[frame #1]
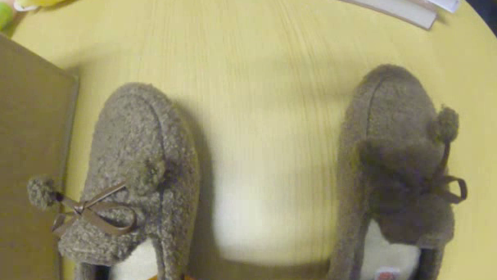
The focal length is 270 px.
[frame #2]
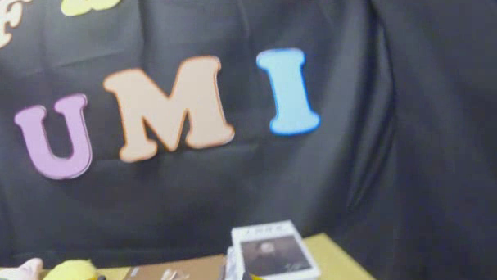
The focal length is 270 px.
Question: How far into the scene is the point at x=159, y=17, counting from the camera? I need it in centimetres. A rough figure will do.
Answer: 85 centimeters

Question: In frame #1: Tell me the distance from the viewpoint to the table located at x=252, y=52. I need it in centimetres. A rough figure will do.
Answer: 24 centimeters

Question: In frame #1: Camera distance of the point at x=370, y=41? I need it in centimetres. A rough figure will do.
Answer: 25 centimeters

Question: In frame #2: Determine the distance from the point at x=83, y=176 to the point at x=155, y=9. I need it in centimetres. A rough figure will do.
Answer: 75 centimeters

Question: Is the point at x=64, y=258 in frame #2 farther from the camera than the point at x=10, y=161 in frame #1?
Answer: yes

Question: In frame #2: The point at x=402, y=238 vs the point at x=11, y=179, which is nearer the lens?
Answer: the point at x=11, y=179

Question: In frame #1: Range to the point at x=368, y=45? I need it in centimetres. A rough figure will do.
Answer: 25 centimeters

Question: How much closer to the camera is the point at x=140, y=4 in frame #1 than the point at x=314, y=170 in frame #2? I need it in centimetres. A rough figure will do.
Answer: 64 centimeters

